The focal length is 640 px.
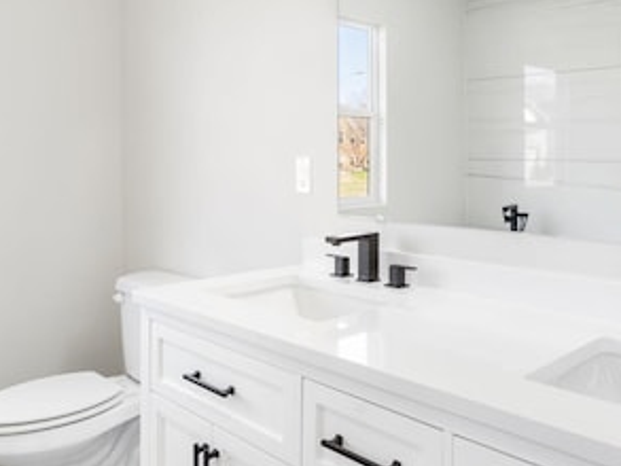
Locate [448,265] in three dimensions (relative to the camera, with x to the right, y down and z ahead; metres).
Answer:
(0.36, 0.08, 1.67)

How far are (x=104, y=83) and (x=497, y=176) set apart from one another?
203cm

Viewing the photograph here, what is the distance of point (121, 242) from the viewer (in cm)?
306

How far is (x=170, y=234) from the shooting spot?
274cm

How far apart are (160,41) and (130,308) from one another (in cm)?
110

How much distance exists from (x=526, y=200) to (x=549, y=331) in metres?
0.34

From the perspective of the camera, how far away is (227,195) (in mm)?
2409

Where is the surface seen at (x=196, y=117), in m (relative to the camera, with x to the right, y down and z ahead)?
(-0.44, -0.46, 2.52)

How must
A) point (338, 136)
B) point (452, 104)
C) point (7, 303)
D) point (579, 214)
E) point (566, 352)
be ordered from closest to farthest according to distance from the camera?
point (566, 352) → point (579, 214) → point (452, 104) → point (338, 136) → point (7, 303)

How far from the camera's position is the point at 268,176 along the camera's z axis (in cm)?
222

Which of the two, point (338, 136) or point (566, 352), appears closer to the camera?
point (566, 352)

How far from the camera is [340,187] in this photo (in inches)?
76.8

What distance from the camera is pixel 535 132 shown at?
146 centimetres

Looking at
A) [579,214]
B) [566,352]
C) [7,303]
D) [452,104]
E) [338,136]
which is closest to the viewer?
[566,352]

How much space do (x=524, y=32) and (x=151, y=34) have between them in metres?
1.80

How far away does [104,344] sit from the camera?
3.05 m

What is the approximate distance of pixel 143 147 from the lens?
2.87 m

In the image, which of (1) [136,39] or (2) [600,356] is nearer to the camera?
(2) [600,356]

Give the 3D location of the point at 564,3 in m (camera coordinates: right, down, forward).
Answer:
(0.57, -0.52, 1.35)

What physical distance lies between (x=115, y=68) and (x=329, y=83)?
1.41m

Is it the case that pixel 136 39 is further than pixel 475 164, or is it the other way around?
pixel 136 39

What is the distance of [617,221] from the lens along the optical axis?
1.32 metres

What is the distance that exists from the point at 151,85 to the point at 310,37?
3.41ft
